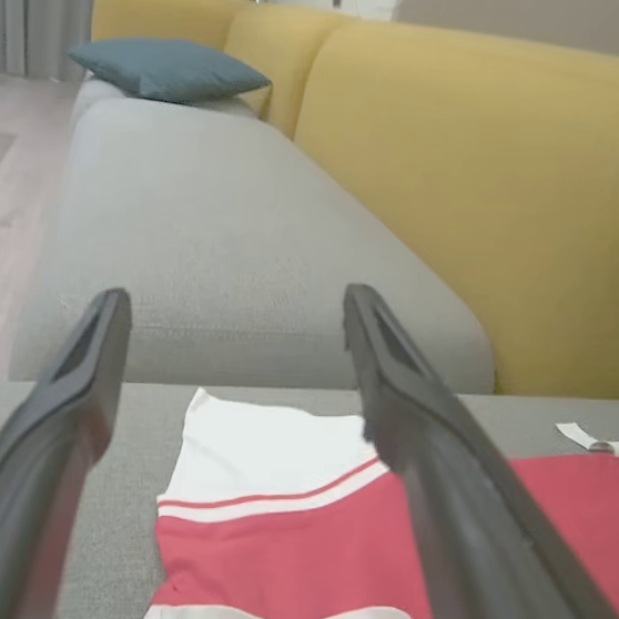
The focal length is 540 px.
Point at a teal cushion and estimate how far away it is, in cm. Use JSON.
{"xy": [171, 70], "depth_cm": 155.8}
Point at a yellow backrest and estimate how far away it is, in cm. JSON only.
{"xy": [610, 190], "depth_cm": 58.3}
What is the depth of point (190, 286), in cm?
58.7
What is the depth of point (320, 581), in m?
0.266
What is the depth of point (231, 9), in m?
2.582
